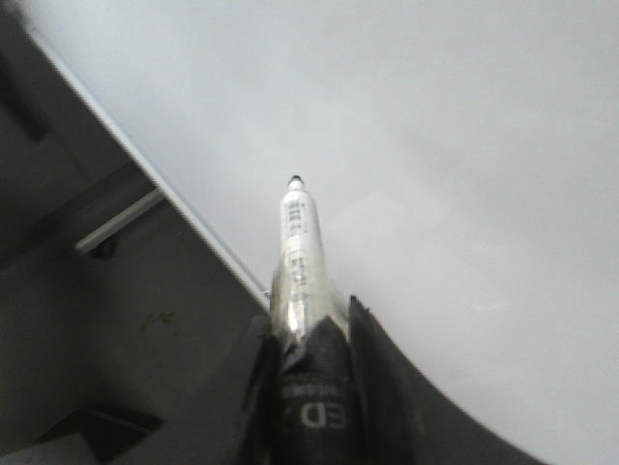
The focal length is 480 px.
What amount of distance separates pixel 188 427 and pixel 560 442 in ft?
0.997

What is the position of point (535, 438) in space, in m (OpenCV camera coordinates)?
(0.146, 0.138, 0.306)

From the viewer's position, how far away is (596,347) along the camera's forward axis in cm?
26.6

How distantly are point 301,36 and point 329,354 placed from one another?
296mm

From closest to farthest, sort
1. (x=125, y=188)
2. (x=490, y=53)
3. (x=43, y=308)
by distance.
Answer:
(x=490, y=53) → (x=43, y=308) → (x=125, y=188)

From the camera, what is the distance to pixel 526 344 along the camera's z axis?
0.293m

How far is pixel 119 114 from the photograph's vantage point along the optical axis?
53.9 cm

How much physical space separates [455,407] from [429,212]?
248mm

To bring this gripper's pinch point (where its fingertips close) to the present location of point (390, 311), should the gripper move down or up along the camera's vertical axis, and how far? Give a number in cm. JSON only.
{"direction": "down", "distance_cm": 3.5}

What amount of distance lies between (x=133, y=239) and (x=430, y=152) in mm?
1092

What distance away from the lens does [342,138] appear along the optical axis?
0.342 metres

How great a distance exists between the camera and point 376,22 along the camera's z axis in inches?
11.82

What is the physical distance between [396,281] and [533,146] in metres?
0.133

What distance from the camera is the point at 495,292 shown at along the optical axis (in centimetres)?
29.7

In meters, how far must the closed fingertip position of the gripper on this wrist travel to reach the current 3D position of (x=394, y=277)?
0.237

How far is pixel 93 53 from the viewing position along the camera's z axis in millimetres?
538

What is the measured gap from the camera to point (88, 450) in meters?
0.799

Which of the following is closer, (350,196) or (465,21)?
(465,21)

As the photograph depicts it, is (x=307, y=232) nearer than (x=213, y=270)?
Yes

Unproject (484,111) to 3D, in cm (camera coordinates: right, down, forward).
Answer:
(10.1, -6.2, 27.1)

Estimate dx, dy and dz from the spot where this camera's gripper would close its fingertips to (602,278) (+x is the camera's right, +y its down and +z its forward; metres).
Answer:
(0.153, -0.002, 0.138)

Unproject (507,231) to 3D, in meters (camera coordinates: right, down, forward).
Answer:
(0.118, 0.006, 0.282)

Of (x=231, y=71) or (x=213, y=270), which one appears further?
(x=213, y=270)

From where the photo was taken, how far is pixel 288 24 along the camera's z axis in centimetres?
34.7

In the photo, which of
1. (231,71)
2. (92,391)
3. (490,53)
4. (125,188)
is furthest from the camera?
(125,188)

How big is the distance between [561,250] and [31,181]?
4.053ft

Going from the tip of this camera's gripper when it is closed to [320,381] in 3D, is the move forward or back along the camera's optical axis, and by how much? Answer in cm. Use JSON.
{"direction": "back", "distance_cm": 3.1}
